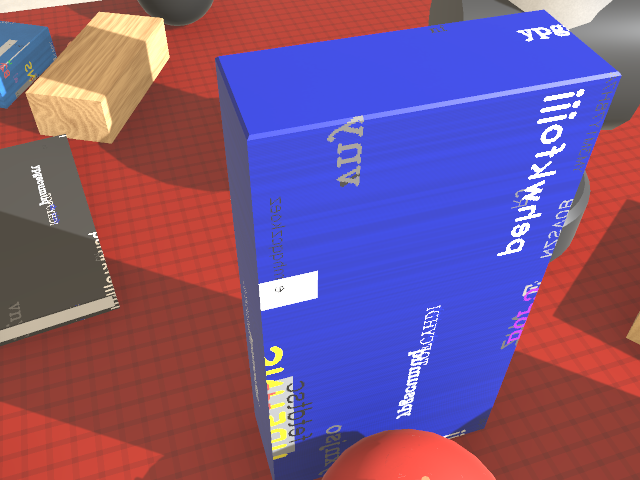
Looking at this photo, what's the depth of the box at <399, 219>? In mm, please.
172 mm.

Depth estimate for point <604, 183>, please. In mm, please.
406 mm.

What's the camera's distance to point <94, 44>? In mm, please.
454 mm.

